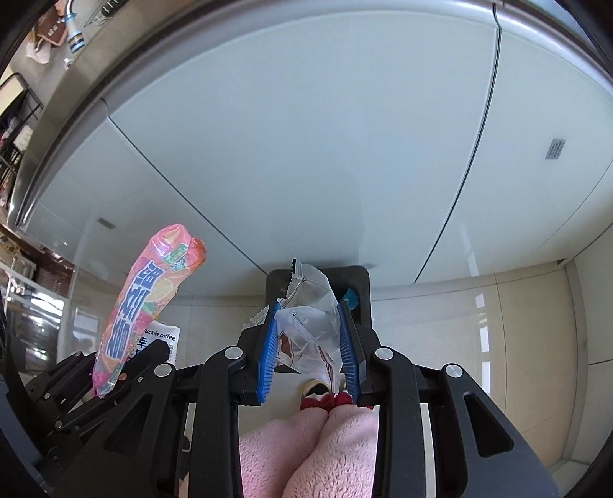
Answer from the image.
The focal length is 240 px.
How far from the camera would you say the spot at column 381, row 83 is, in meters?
0.147 m

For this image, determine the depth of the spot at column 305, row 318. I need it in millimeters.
120 mm

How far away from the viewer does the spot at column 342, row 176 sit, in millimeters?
254 mm

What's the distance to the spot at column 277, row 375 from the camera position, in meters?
0.682 m

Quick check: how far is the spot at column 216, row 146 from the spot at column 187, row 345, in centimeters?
83.6 cm

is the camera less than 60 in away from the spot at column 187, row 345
yes

